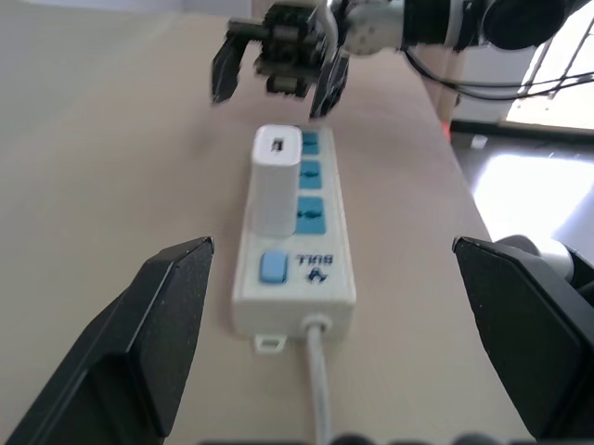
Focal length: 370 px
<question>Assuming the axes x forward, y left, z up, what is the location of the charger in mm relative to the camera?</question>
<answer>(173, 11, 23)</answer>
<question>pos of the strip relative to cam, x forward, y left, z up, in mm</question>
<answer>(189, 2, -16)</answer>
